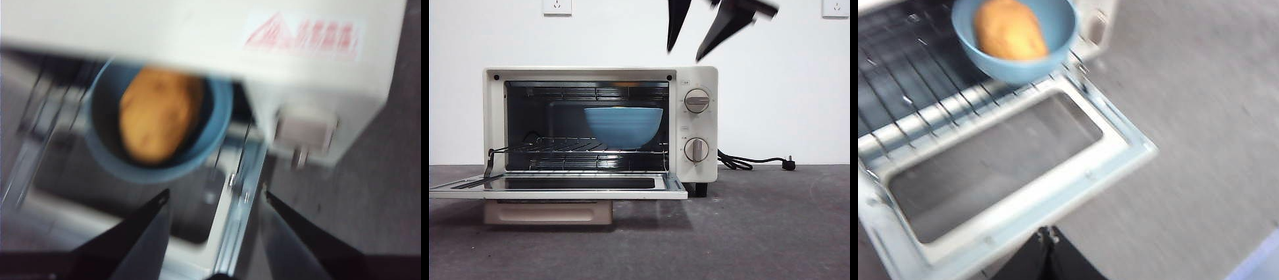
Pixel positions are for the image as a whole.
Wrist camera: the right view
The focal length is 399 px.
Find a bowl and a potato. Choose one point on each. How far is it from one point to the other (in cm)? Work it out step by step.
Bowl: pixel (1023, 70), depth ~ 38.4 cm
Potato: pixel (1010, 27), depth ~ 39.0 cm
Gap across the image ~ 4.5 cm
Depth gap = 39.0 - 38.4 = 0.6 cm
Straight-line distance = sqrt(gap across the image**2 + depth gap**2) = sqrt(4.5**2 + 0.6**2) = 4.5 cm
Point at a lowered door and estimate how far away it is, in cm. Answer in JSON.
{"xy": [1023, 203], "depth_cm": 39.0}
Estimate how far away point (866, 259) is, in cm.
38.9
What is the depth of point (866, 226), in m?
0.378
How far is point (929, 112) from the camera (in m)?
0.424
